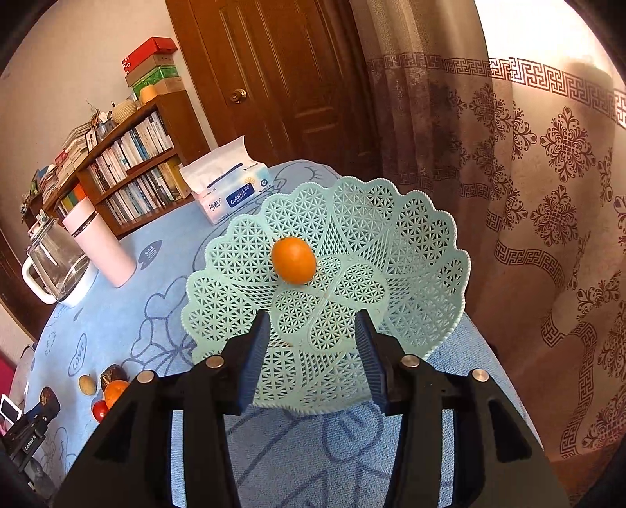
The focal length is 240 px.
The range from the camera to the surface at (191, 184) is 14.0 inches.
The surface at (226, 197) and the surface at (426, 156) sit about 24.0 inches from each other.
Seen from the camera, of the surface at (318, 146) and the surface at (226, 197) the further one is the surface at (318, 146).
In the real scene, the surface at (332, 190) and the surface at (373, 272) are separated by 3.8 inches, point to point.
The distance from the surface at (318, 146) to the surface at (192, 210) is 32.4 inches.
From the lens, the surface at (192, 210) is about 17.4 inches away.
The surface at (332, 190) has a depth from the camera of 9.7 inches.
